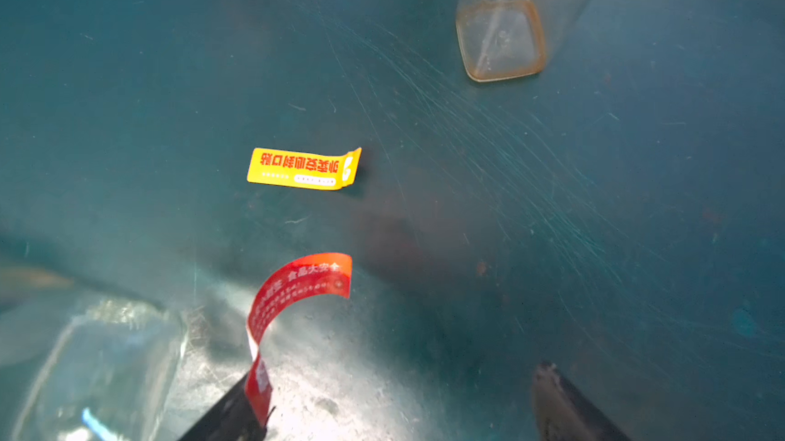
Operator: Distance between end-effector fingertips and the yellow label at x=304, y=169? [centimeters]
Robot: 13.7 cm
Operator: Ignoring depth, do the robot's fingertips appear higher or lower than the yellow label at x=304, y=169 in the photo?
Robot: lower
